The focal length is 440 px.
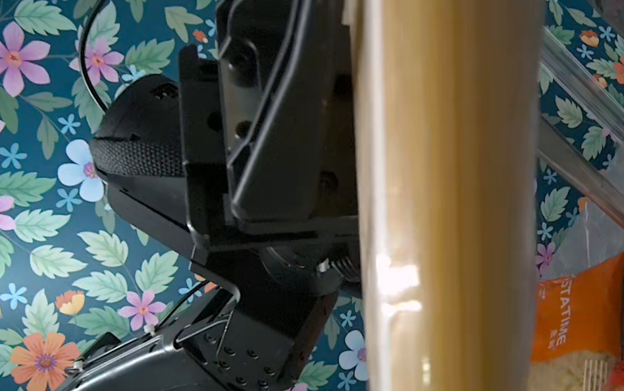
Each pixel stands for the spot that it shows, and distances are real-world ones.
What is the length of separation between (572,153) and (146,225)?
15.13 inches

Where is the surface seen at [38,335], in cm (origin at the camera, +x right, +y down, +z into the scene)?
(-38.8, 20.3, 79.7)

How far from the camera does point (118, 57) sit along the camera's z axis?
2.710 ft

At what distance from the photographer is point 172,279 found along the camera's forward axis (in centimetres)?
80.0

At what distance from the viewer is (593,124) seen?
2.600 feet

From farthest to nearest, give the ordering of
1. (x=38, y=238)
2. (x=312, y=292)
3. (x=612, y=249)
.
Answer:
(x=38, y=238) → (x=612, y=249) → (x=312, y=292)

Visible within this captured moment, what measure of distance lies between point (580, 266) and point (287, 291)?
552mm

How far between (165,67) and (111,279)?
12.64 inches

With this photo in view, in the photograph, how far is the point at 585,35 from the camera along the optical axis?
2.324ft

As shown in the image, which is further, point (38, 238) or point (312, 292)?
point (38, 238)

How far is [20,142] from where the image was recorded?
0.821 metres

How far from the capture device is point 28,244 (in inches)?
31.84

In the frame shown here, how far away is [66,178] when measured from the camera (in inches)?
32.11

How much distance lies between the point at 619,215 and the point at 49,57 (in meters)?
0.832

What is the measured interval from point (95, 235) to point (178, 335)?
22.06 inches

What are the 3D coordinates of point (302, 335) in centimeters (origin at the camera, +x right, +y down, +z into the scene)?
(-0.4, 7.5, 26.0)

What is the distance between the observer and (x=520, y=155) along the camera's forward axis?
4.8 centimetres

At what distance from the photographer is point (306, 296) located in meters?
0.259

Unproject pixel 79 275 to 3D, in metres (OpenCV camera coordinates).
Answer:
(-0.334, 0.122, 0.804)

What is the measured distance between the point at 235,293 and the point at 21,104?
687 millimetres

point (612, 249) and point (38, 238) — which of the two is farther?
point (38, 238)

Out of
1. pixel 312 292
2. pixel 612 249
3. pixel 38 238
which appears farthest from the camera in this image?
pixel 38 238
